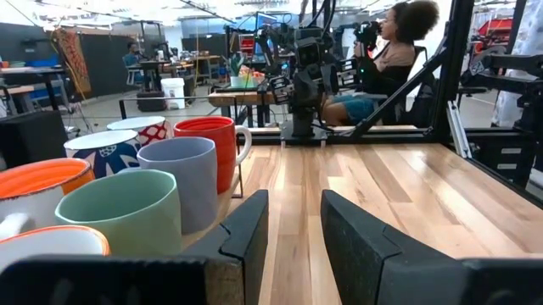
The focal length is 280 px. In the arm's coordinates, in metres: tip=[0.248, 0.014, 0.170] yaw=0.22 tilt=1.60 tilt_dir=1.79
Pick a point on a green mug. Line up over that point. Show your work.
Green mug: at (125, 204)
Spot straight below the gripper: below the picture
Gap right in the picture ≈ -0.153 m
Gap up in the picture ≈ 0.130 m
Picture right, in the arm's axes = (cos(yaw), sin(yaw)) = (cos(0.22), sin(0.22)) = (0.976, 0.218)
Picture up, in the arm's axes = (-sin(yaw), cos(yaw)) = (-0.218, 0.976)
Move = gap right × picture right + gap up × picture up = -0.153 × (0.976, 0.218) + 0.130 × (-0.218, 0.976) = (-0.178, 0.094) m
Goal = tip + move = (0.248, 0.014) + (-0.178, 0.094) = (0.070, 0.108) m
Length of the move = √((-0.178)² + 0.094²) = 0.201 m
Lined up already (within 0.02 m)? 0.201 ≥ 0.02, so no
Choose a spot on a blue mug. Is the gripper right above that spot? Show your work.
Blue mug: at (108, 148)
Spot straight below the gripper: below the picture
Gap right in the picture ≈ -0.203 m
Gap up in the picture ≈ 0.200 m
Picture right, in the arm's axes = (cos(yaw), sin(yaw)) = (cos(0.22), sin(0.22)) = (0.976, 0.218)
Picture up, in the arm's axes = (-sin(yaw), cos(yaw)) = (-0.218, 0.976)
Move = gap right × picture right + gap up × picture up = -0.203 × (0.976, 0.218) + 0.200 × (-0.218, 0.976) = (-0.242, 0.151) m
Goal = tip + move = (0.248, 0.014) + (-0.242, 0.151) = (0.006, 0.165) m
Length of the move = √((-0.242)² + 0.151²) = 0.285 m
Lined up (within 0.02 m)? 0.285 ≥ 0.02, so no
